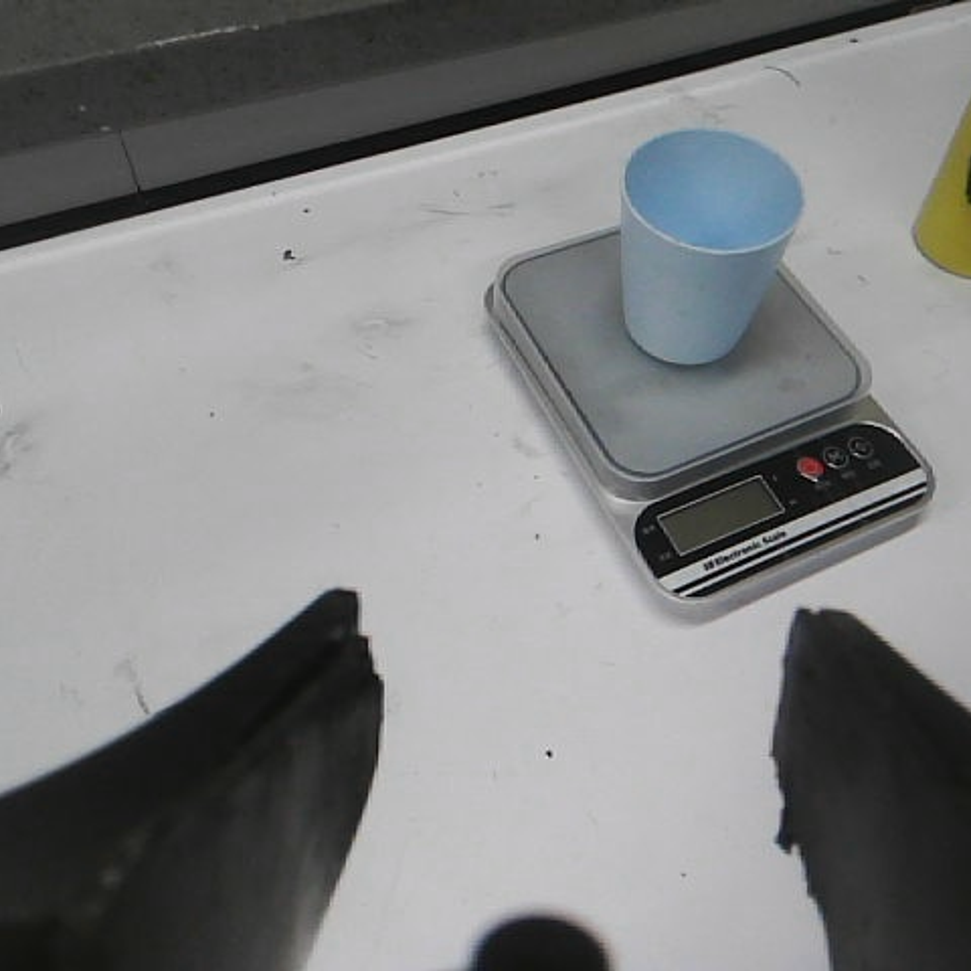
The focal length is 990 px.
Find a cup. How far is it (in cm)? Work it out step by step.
Pixel: (709, 197)
Edge pixels: (712, 130), (712, 361)
Size in the image = 361 - 130 = 231 px
True size ~ 9.9 cm
Depth = focal length * true size / size in the image = 990 * 9.9 / 231 = 42.4 cm
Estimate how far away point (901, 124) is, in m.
0.648
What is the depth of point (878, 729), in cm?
9.3
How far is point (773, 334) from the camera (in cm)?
47.4
